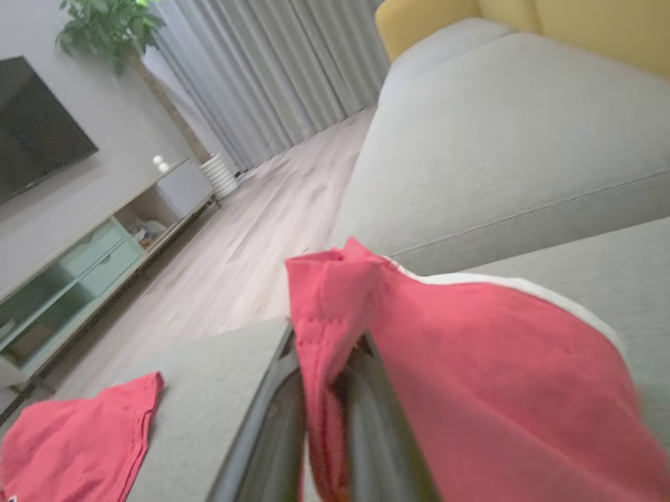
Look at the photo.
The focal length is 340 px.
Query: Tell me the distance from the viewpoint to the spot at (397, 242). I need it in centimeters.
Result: About 49.5 cm from the camera.
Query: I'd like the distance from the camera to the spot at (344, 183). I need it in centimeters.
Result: The spot at (344, 183) sits about 193.5 cm away.
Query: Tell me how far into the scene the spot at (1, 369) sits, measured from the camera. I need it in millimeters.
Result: Estimated at 1510 mm.
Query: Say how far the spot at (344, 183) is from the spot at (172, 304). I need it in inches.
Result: approx 44.3 in
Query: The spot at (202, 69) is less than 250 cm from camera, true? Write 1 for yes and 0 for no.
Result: 0
